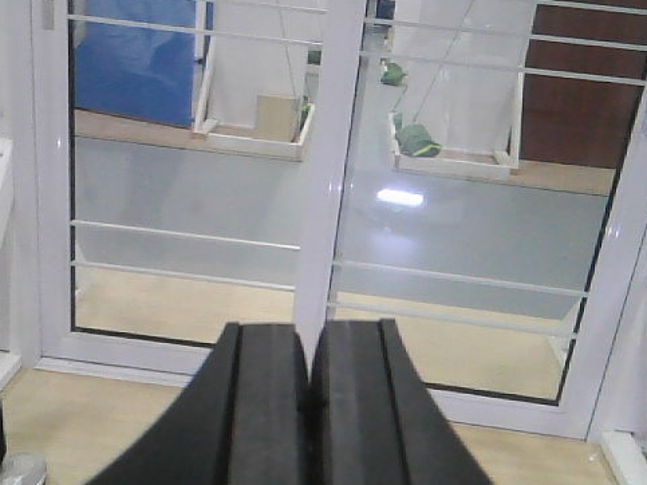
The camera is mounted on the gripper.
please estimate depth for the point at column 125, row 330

around 1.66 meters

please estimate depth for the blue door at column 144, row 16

around 1.38 meters

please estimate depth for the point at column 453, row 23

around 1.31 meters

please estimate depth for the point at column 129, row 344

around 1.64 meters

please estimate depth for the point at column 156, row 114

around 1.45 meters

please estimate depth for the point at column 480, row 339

around 1.57 meters

